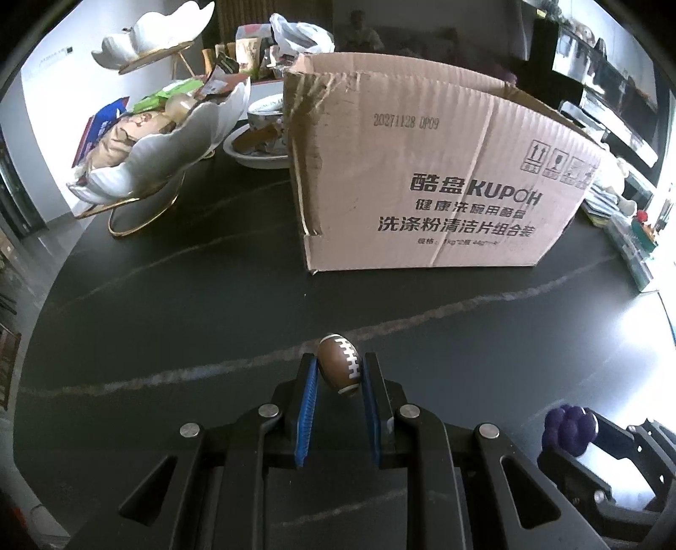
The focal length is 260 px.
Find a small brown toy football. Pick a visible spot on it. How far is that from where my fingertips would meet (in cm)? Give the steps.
Where the fingertips would meet: pixel (338, 362), depth ≈ 13.1 cm
Small brown toy football: pixel (336, 356), depth ≈ 11.7 cm
Ahead = object depth - fingertip depth = 11.7 - 13.1 = -1.4 cm
Right of the fingertips ≈ -0.1 cm
Down from the fingertips ≈ -0.7 cm
Distance = √(ahead² + right² + down²) = √((-1.4)² + (-0.1)² + (-0.7)²) = 1.6 cm
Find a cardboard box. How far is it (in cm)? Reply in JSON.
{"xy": [421, 163], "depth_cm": 12.5}
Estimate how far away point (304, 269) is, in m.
0.216
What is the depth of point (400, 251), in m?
0.191
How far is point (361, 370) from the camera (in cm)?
11.8
